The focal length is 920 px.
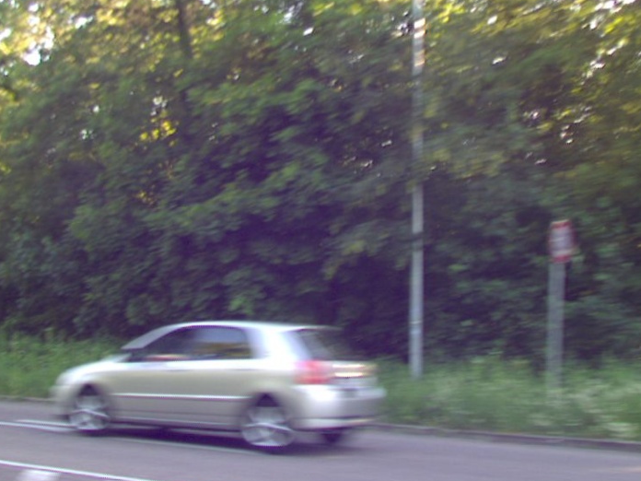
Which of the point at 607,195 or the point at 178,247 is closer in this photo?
the point at 607,195

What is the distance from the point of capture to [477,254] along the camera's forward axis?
19.4 meters

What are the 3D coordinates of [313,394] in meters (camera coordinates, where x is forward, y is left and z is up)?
(9.62, 0.08, -1.58)

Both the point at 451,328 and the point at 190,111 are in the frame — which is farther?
the point at 190,111

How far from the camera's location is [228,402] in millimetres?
10136

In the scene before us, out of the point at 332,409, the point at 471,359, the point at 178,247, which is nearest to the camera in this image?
the point at 332,409

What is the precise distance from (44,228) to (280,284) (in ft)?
30.5

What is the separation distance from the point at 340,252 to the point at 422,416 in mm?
12484

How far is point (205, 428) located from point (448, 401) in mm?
2728

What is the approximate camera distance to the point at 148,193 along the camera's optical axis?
23.2 meters

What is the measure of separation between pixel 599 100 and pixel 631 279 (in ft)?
20.2

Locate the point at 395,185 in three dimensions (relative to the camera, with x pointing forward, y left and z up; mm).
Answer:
(19273, -1536, 1099)

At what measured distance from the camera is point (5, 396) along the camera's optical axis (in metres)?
17.5

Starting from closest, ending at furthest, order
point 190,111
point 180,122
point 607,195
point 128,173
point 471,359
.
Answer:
point 471,359
point 607,195
point 128,173
point 190,111
point 180,122

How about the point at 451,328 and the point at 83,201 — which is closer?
the point at 451,328

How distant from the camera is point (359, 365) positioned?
31.2ft

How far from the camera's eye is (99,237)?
2472cm

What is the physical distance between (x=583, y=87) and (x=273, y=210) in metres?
9.40

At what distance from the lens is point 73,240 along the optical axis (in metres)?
24.9

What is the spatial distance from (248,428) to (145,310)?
1354 cm

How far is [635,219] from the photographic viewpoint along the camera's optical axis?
66.9 ft

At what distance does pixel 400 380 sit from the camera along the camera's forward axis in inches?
374

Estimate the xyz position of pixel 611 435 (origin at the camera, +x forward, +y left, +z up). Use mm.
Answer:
(12351, -3830, -2509)
